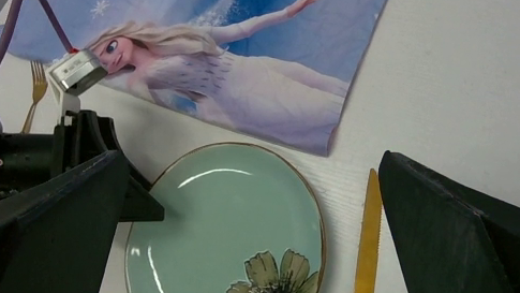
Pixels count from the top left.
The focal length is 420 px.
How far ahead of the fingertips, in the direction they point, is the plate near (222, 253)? 7.0 cm
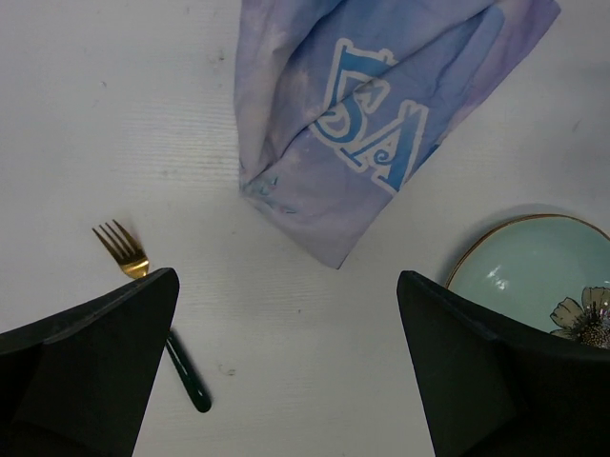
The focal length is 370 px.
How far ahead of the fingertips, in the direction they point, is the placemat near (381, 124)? 19.6 cm
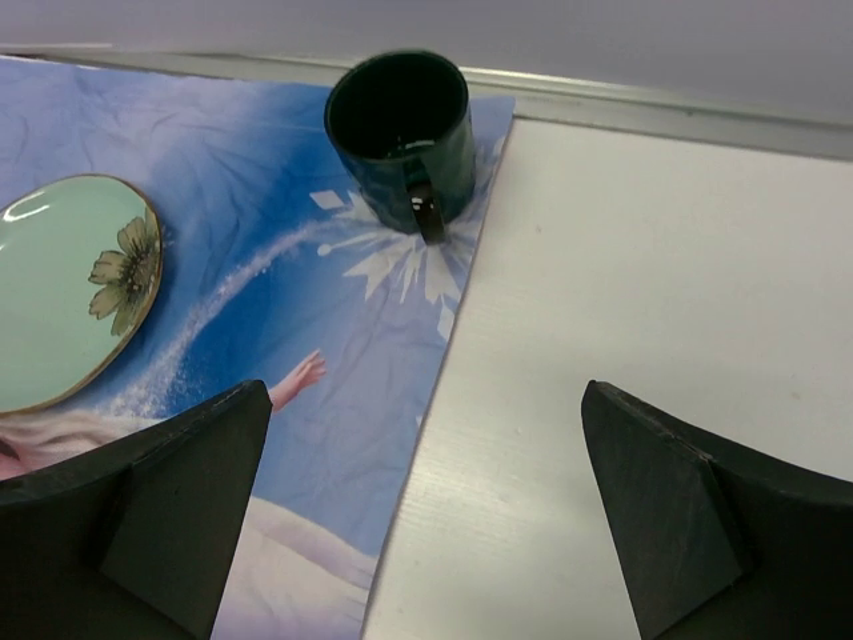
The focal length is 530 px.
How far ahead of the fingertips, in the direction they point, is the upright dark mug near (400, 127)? 26.0 cm
